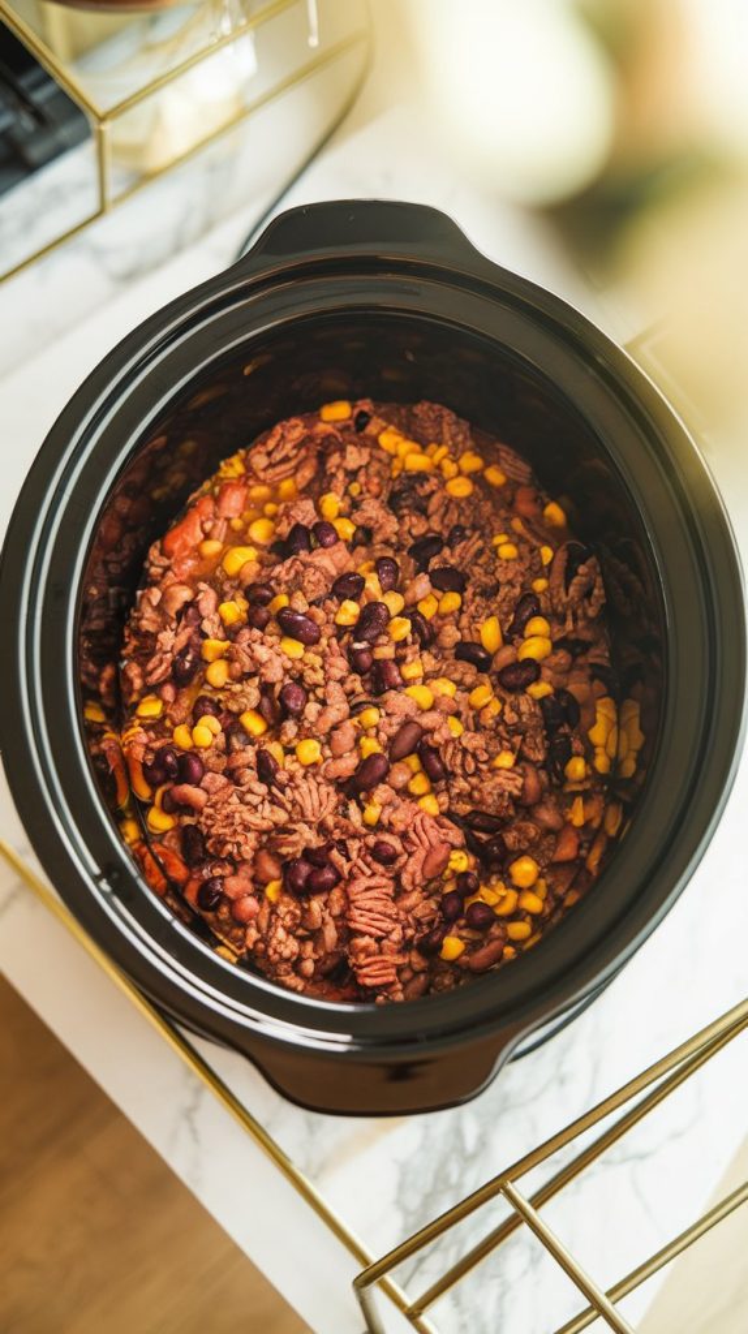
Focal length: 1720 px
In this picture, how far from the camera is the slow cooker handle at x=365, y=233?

Approximately 27.2 inches

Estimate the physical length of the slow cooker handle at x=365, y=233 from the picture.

Approximately 3.7 inches

